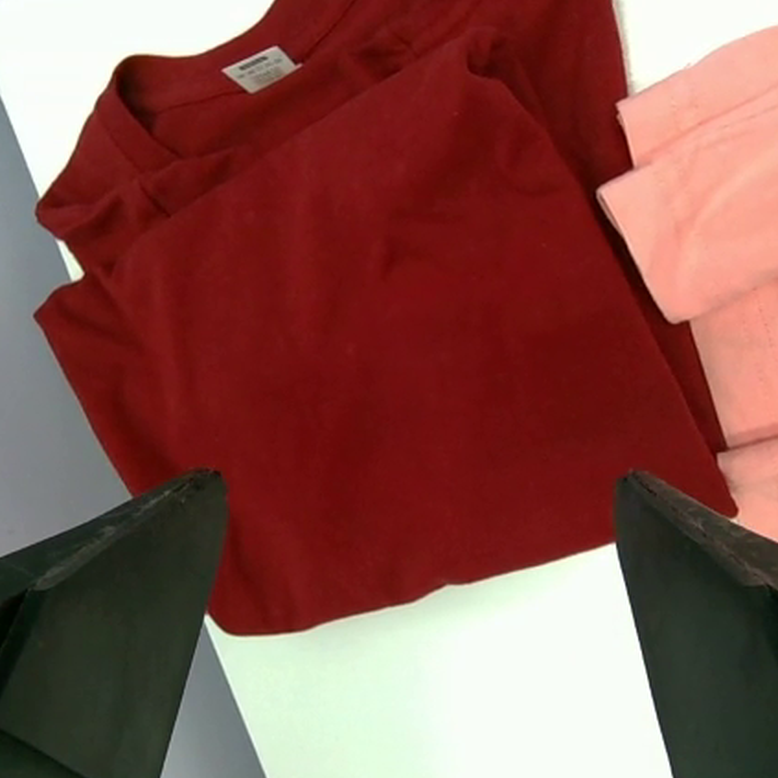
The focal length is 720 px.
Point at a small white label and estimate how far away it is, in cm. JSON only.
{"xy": [262, 68], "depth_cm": 29.0}
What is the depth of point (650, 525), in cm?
12.2
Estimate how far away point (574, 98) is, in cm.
25.2
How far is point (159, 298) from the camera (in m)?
0.323
